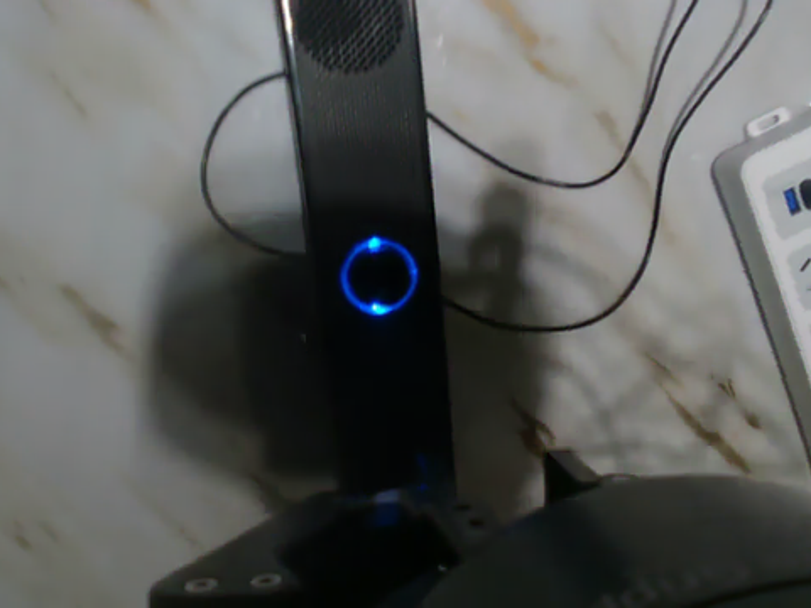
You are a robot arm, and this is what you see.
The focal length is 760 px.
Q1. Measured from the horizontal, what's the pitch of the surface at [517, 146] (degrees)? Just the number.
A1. 0

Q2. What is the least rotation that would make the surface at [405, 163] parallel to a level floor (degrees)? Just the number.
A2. 3

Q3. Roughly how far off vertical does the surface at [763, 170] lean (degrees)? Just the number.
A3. 84

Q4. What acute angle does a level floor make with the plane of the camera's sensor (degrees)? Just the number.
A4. 16

